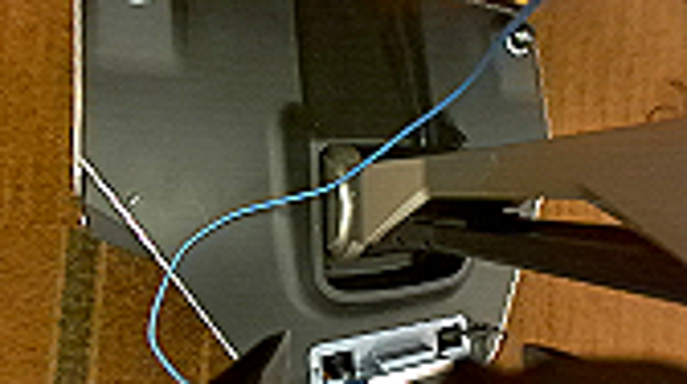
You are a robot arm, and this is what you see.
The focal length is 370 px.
> which one closer to camera, the point at <202, 194> or the point at <443, 30>?
The point at <202, 194>
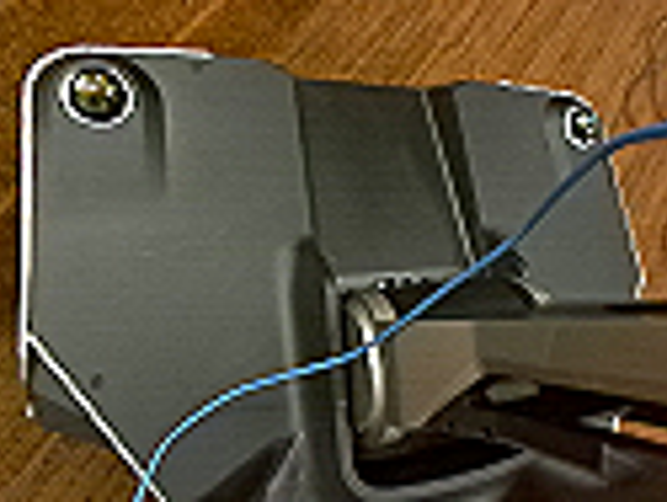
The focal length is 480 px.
> which one closer to camera, the point at <568, 344> or the point at <242, 381>?
The point at <568, 344>
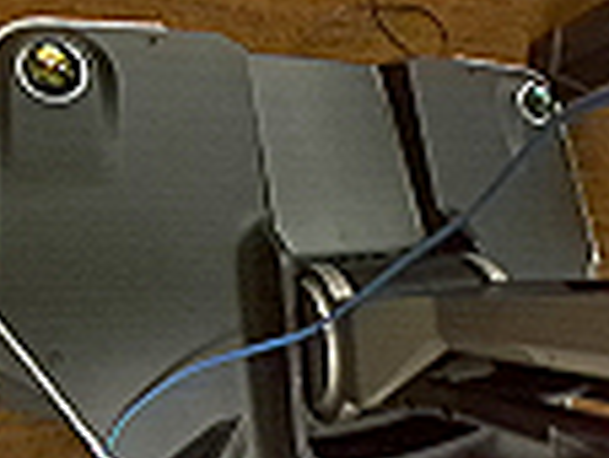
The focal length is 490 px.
> which one closer to camera, the point at <353, 115> or the point at <250, 444>?
The point at <250, 444>
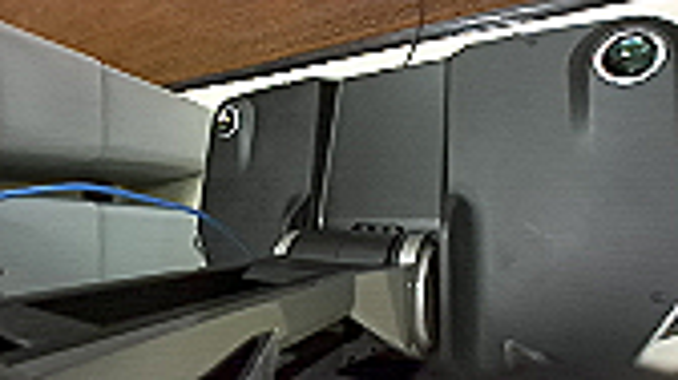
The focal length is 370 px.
> which one closer to camera, the point at <534, 228> or the point at <211, 341>?
The point at <211, 341>
